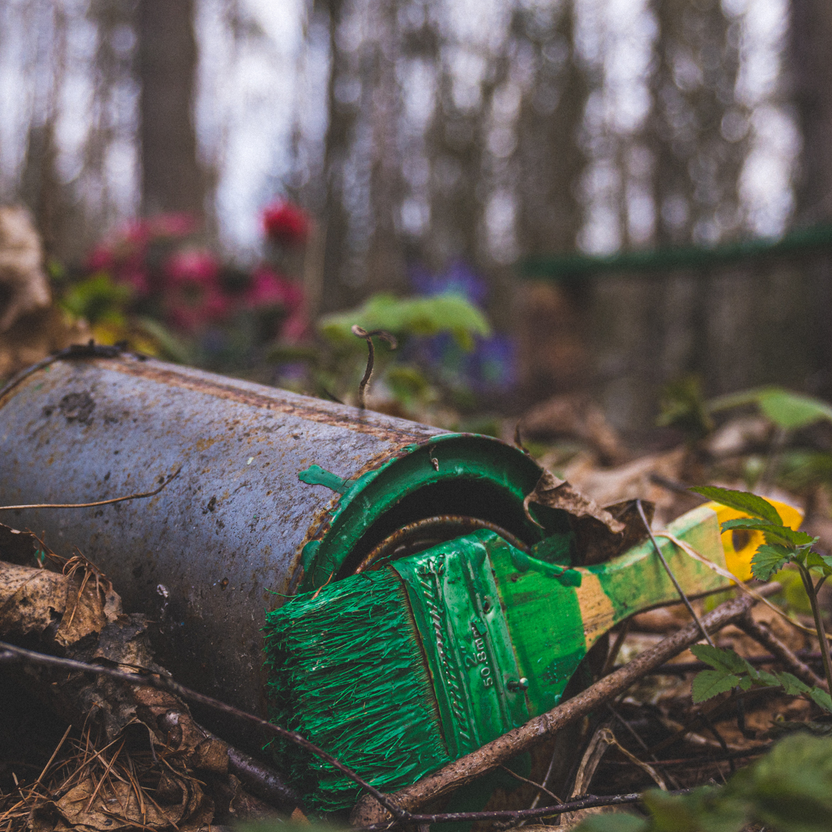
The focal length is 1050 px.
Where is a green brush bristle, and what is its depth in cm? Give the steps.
Location: (352, 688)
Endpoints: (335, 583), (355, 800)
Apparent span = sqrt((355 - 335)^2 + (800 - 583)^2) = 218 px
Physical span: about 5.8 cm
Distance from the camera = focal length * physical span / apparent span = 1050 * 5.8 / 218 = 27.9 cm
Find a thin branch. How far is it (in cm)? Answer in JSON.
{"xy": [175, 688], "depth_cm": 27.2}
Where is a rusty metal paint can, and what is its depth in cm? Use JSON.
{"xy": [222, 494], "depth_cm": 30.9}
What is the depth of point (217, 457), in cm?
32.3
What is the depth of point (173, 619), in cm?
30.7
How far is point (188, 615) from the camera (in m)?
0.303
